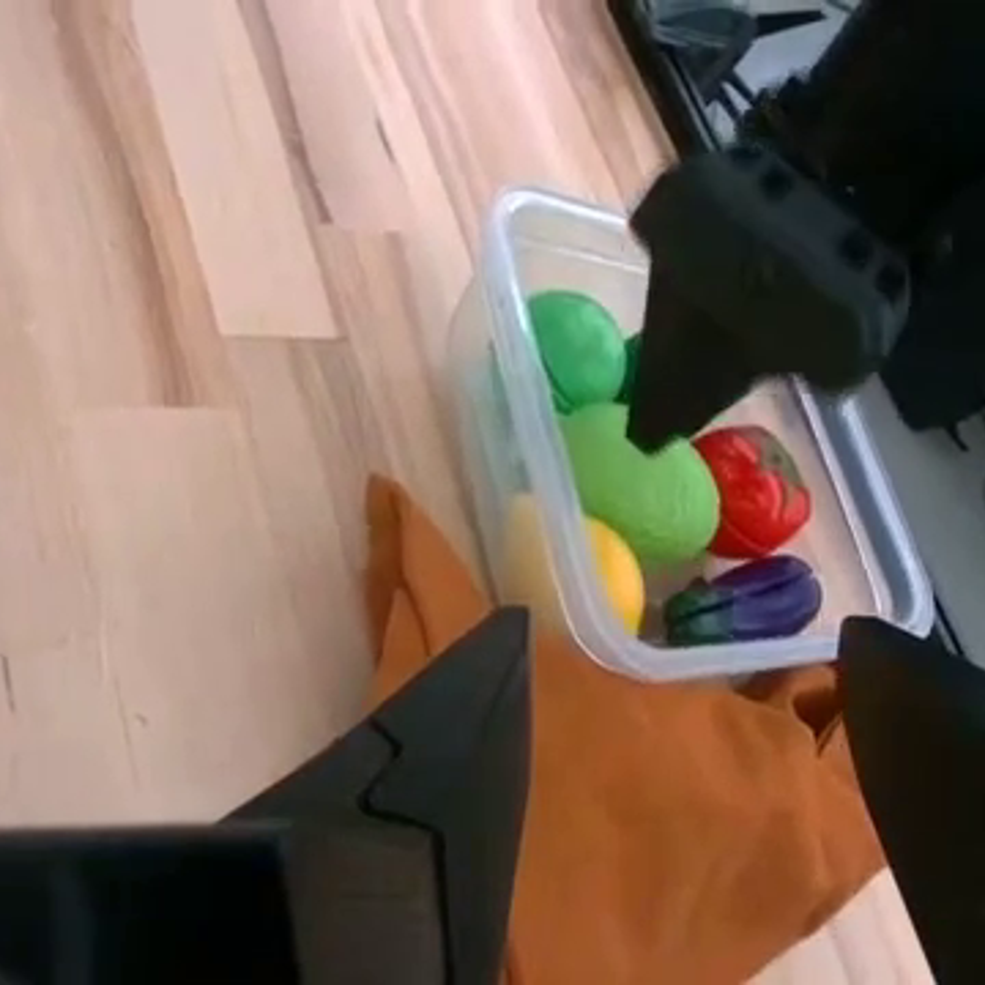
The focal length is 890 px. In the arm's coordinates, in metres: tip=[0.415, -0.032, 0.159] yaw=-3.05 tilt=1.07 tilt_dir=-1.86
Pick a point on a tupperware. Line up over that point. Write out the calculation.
Tupperware: pixel (890, 559)
Where the gripper would land: (271, 877)
Offset right in the image ≈ 0.198 m
Offset up in the image ≈ 0.128 m
Image right, in the arm's axes = (cos(yaw), sin(yaw)) = (cos(-3.05), sin(-3.05)) = (-0.996, -0.091)
Image up, in the arm's axes = (-sin(yaw), cos(yaw)) = (0.091, -0.996)
Move = offset right × image right + offset up × image up = 0.198 × (-0.996, -0.091) + 0.128 × (0.091, -0.996) = (-0.186, -0.146) m
Goal = tip + move = (0.415, -0.032) + (-0.186, -0.146) = (0.229, -0.178) m
Length of the move = √((-0.186)² + (-0.146)²) = 0.236 m
Already lined up (within 0.02 m)? 0.236 ≥ 0.02, so no
